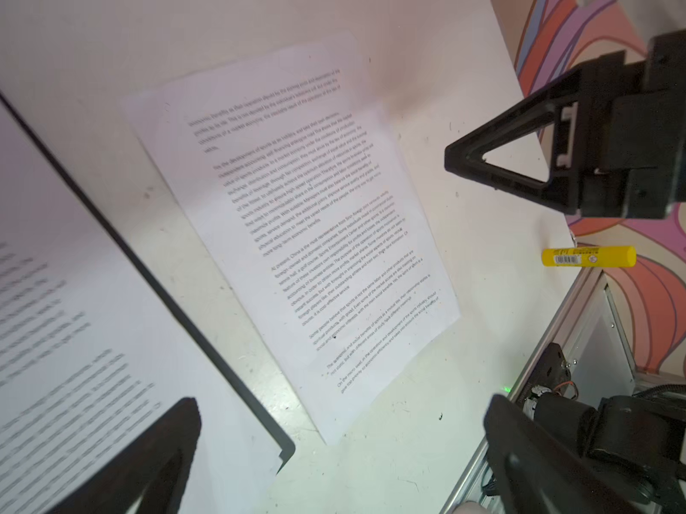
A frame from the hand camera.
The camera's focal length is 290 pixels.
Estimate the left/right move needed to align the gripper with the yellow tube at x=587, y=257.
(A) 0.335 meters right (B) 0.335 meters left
A

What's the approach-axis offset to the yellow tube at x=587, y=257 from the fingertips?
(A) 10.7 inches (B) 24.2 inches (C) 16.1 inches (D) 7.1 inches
A

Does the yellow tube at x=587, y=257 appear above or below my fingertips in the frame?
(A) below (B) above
B

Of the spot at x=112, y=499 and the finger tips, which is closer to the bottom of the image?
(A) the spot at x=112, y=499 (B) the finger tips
A

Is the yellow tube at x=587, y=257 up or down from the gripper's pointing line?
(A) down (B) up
A

